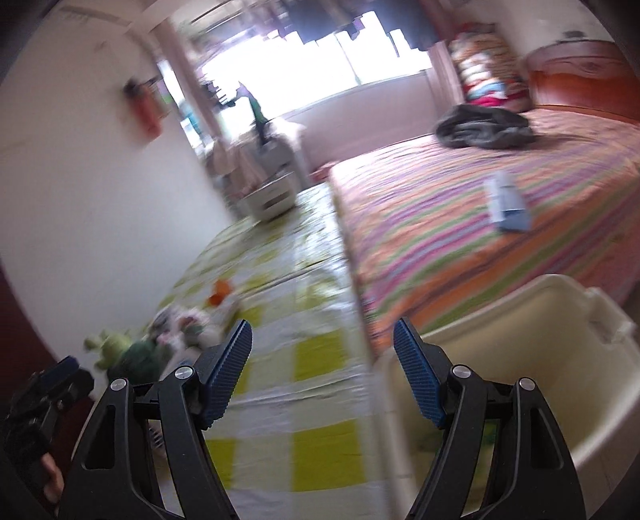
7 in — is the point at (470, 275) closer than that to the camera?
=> no
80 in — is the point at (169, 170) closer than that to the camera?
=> yes
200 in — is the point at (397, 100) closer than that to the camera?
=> yes
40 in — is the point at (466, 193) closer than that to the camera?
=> yes
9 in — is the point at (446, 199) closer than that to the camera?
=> no
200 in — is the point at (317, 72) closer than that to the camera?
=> yes
